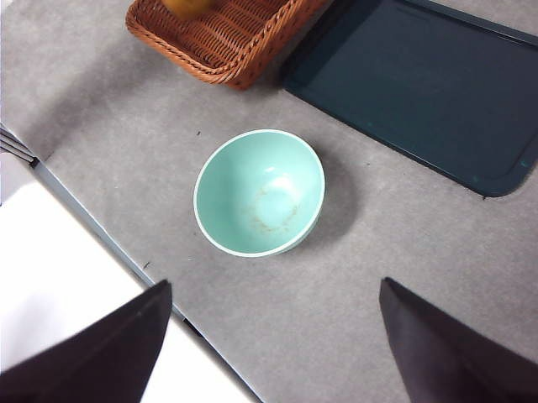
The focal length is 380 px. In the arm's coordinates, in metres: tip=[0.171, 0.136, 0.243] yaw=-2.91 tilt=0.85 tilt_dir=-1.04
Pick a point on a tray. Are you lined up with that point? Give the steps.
Tray: at (420, 84)
Spot straight below the gripper: (357, 343)
Offset right in the picture ≈ 0.083 m
Offset up in the picture ≈ 0.242 m
Picture right, in the arm's axes = (cos(yaw), sin(yaw)) = (cos(-2.91), sin(-2.91)) = (-0.973, -0.230)
Picture up, in the arm's axes = (-sin(yaw), cos(yaw)) = (0.230, -0.973)
Move = offset right × picture right + offset up × picture up = 0.083 × (-0.973, -0.230) + 0.242 × (0.230, -0.973) = (-0.025, -0.255) m
New position = tip + move = (0.171, 0.136) + (-0.025, -0.255) = (0.146, -0.119) m
Length of the move = √((-0.025)² + (-0.255)²) = 0.256 m
Lined up (within 0.02 m)? 0.256 ≥ 0.02, so no
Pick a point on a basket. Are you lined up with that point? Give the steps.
Basket: at (223, 34)
Spot straight below the gripper: (357, 343)
Offset right in the picture ≈ -0.133 m
Offset up in the picture ≈ 0.362 m
Picture right, in the arm's axes = (cos(yaw), sin(yaw)) = (cos(-2.91), sin(-2.91)) = (-0.973, -0.230)
Picture up, in the arm's axes = (-sin(yaw), cos(yaw)) = (0.230, -0.973)
Move = offset right × picture right + offset up × picture up = -0.133 × (-0.973, -0.230) + 0.362 × (0.230, -0.973) = (0.213, -0.322) m
New position = tip + move = (0.171, 0.136) + (0.213, -0.322) = (0.384, -0.186) m
Length of the move = √(0.213² + (-0.322)²) = 0.386 m
Lined up (within 0.02 m)? 0.386 ≥ 0.02, so no
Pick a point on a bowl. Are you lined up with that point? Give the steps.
Bowl: at (259, 191)
Spot straight below the gripper: (357, 343)
Offset right in the picture ≈ -0.086 m
Offset up in the picture ≈ 0.146 m
Picture right, in the arm's axes = (cos(yaw), sin(yaw)) = (cos(-2.91), sin(-2.91)) = (-0.973, -0.230)
Picture up, in the arm's axes = (-sin(yaw), cos(yaw)) = (0.230, -0.973)
Move = offset right × picture right + offset up × picture up = -0.086 × (-0.973, -0.230) + 0.146 × (0.230, -0.973) = (0.117, -0.122) m
New position = tip + move = (0.171, 0.136) + (0.117, -0.122) = (0.288, 0.014) m
Length of the move = √(0.117² + (-0.122)²) = 0.169 m
Lined up (within 0.02 m)? 0.169 ≥ 0.02, so no
